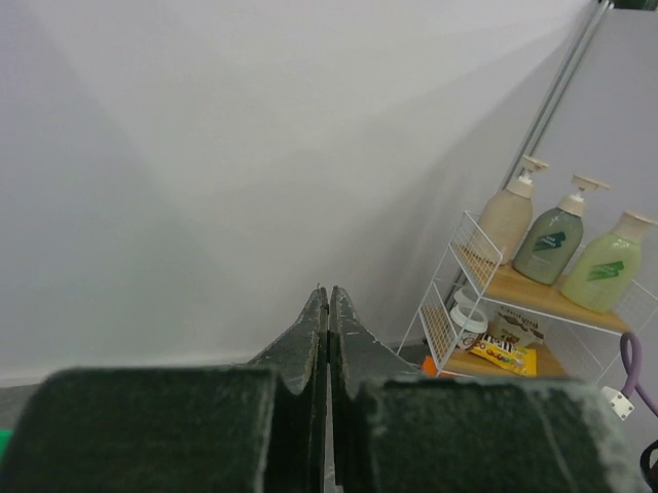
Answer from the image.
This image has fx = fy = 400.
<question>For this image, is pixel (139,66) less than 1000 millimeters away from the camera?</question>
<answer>yes</answer>
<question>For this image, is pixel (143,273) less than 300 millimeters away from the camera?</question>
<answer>no</answer>
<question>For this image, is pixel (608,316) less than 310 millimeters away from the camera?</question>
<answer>no</answer>
